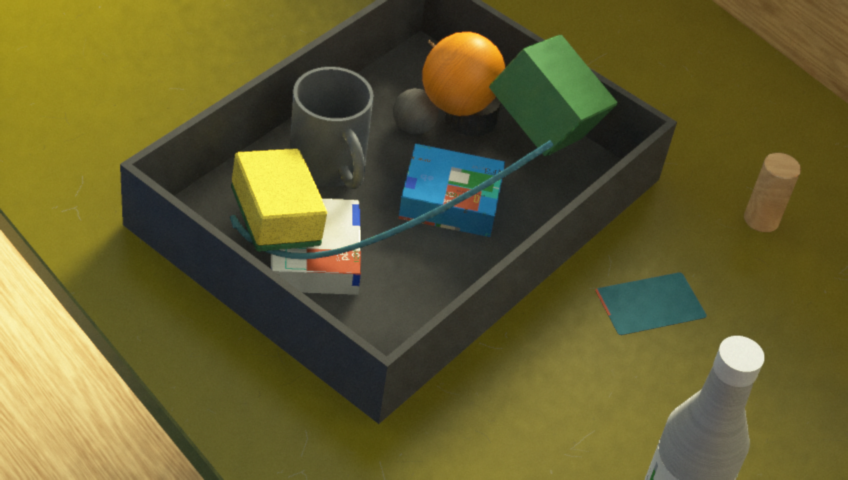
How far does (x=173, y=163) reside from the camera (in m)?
1.36

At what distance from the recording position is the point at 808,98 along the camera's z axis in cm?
158.2

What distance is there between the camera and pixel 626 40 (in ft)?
5.29

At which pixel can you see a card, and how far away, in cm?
(650,303), 136.8 cm

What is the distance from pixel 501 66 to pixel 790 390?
38.7 centimetres

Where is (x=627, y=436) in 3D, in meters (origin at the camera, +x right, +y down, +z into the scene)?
(0.165, 0.160, 1.269)

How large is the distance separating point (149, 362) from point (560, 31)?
0.59 m

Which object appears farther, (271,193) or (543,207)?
(543,207)

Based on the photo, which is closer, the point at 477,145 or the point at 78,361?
the point at 477,145

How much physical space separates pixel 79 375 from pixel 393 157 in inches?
35.43

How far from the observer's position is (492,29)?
4.954 ft

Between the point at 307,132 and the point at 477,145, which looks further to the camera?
the point at 477,145

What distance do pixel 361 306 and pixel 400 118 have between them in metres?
0.21

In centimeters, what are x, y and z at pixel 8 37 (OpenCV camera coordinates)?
(-40.2, -19.6, 151.0)

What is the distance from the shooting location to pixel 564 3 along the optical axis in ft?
5.39

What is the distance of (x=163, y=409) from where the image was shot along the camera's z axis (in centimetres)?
123.7

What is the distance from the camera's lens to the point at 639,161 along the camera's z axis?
1399 millimetres

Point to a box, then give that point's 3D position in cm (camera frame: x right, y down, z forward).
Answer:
(447, 183), at (2.1, -5.0, 139.6)

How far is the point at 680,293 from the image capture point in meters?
1.38
